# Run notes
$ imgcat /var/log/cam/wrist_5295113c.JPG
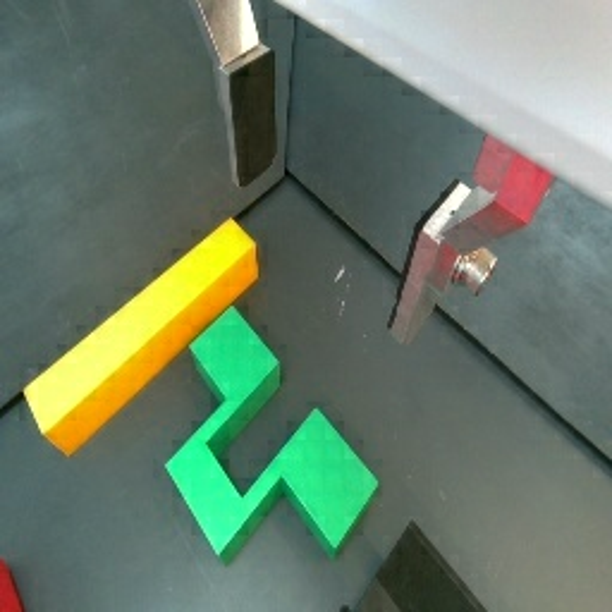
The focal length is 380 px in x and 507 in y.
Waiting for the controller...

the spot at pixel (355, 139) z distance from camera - 37.0 cm
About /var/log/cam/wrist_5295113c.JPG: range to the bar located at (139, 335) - 30.1 cm
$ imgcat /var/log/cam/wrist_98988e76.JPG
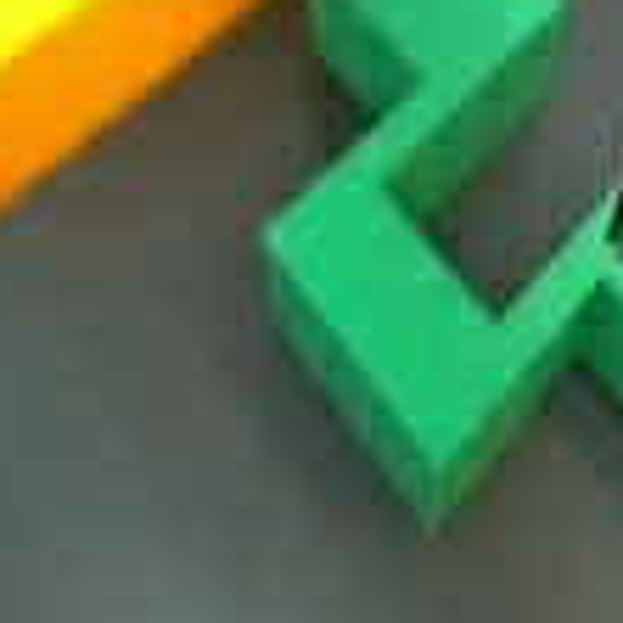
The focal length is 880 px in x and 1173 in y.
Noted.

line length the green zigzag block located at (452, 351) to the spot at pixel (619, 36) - 12.3 cm
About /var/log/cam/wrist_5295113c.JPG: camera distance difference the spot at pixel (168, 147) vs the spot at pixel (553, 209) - 7.7 cm
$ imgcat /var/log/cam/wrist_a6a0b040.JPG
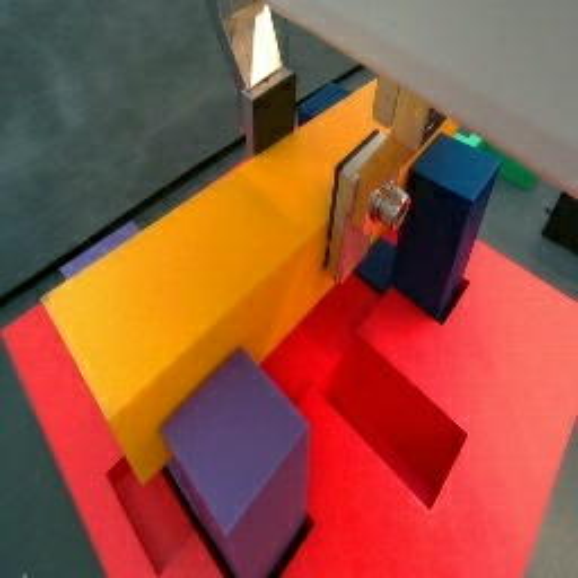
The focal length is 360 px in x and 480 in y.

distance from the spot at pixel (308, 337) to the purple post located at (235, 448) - 10.5 cm
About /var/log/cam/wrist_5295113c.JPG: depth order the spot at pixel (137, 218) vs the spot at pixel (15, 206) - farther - The spot at pixel (137, 218)
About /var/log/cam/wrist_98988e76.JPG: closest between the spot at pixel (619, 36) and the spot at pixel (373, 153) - The spot at pixel (373, 153)
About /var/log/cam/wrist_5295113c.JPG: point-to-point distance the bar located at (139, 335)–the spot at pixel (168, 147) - 13.4 cm
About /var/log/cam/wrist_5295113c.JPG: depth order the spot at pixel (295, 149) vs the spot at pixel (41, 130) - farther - The spot at pixel (295, 149)
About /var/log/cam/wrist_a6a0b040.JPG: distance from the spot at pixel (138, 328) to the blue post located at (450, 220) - 13.4 cm
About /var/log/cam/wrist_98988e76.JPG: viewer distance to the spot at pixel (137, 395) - 23.2 cm
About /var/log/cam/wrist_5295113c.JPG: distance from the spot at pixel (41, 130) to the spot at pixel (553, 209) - 36.7 cm
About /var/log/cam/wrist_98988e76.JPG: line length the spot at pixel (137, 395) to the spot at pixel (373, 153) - 7.6 cm
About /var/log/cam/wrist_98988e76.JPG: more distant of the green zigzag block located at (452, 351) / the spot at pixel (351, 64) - The spot at pixel (351, 64)
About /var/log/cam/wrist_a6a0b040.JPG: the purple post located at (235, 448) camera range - 9.5 cm
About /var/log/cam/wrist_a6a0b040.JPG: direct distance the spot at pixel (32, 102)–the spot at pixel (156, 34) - 12.0 cm
